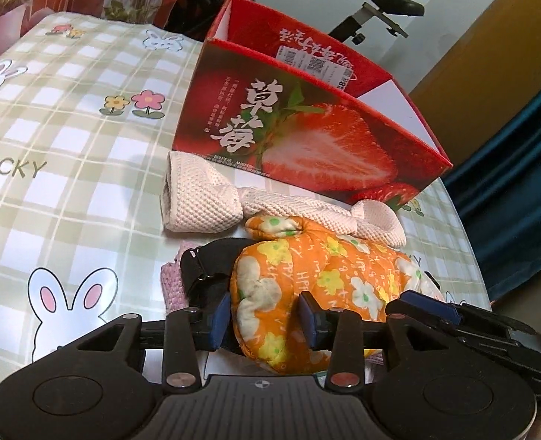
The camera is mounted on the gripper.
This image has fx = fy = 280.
depth excess of the red strawberry box at pixel 305,128 over the orange flowered oven mitt at pixel 316,277 ... 8.7 cm
est. distance the red strawberry box at pixel 305,128 to the orange flowered oven mitt at pixel 316,277 ... 14.9 cm
nearer to lens (the green checked cloth at pixel 63,147 / point 302,358) ... point 302,358
closer to viewer the cream knitted cloth at pixel 208,203 vs point 465,241 ... the cream knitted cloth at pixel 208,203
range offset point 405,250 behind point 57,316 ... 21.5 cm
point 116,41 distance to camera ... 33.3 cm
